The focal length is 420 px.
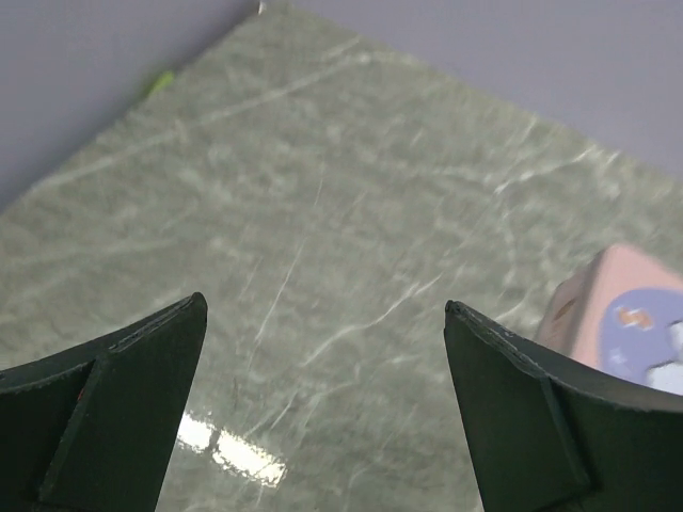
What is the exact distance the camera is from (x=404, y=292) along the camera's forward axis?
12.26 inches

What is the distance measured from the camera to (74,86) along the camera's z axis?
312mm

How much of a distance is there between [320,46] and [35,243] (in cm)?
35.1

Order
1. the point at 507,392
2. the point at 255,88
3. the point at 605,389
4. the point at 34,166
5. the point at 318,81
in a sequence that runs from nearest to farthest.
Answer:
1. the point at 605,389
2. the point at 507,392
3. the point at 34,166
4. the point at 255,88
5. the point at 318,81

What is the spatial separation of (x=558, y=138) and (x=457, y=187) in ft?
0.591

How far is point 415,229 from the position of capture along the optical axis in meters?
0.348

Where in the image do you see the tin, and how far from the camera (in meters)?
(624, 321), 0.262 meters

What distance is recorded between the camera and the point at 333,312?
290 mm

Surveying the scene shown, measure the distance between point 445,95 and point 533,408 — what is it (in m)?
0.450

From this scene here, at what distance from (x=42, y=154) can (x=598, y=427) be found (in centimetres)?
36.9

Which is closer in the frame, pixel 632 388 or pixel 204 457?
pixel 632 388

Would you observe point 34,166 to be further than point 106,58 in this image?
No

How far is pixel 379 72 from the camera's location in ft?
1.525

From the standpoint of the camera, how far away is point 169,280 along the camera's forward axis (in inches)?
10.84

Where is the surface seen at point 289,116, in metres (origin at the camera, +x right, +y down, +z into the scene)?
(-0.047, -0.133, 0.390)

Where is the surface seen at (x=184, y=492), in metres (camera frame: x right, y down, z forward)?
(-0.080, 0.121, 0.213)

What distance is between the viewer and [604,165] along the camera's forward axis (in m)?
0.463

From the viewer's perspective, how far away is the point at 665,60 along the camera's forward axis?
41.0 centimetres
